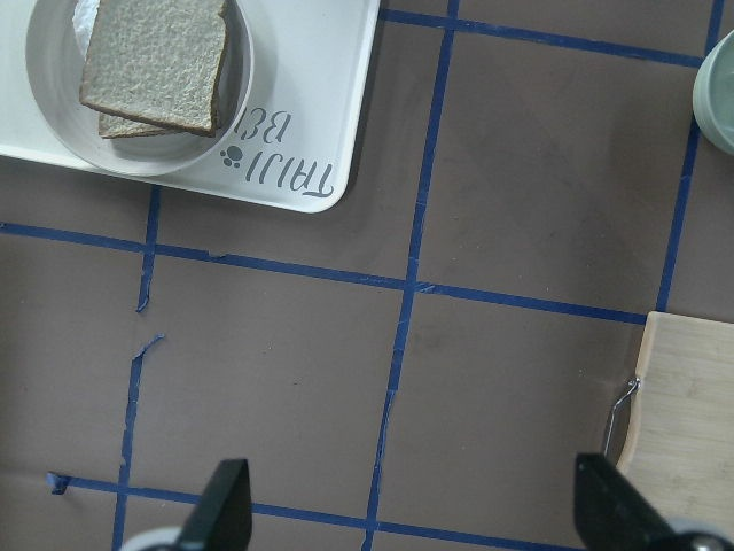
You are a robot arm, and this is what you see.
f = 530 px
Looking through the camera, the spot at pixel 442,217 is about 49.2 centimeters away.
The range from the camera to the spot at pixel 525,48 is 47.7 centimeters.
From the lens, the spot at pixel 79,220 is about 49.1 centimeters away.
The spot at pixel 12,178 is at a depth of 48.7 centimeters.
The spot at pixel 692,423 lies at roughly 49.6 centimeters from the camera.
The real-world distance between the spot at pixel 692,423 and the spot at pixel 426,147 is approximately 35.9 centimeters.
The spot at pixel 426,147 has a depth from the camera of 48.6 centimeters.
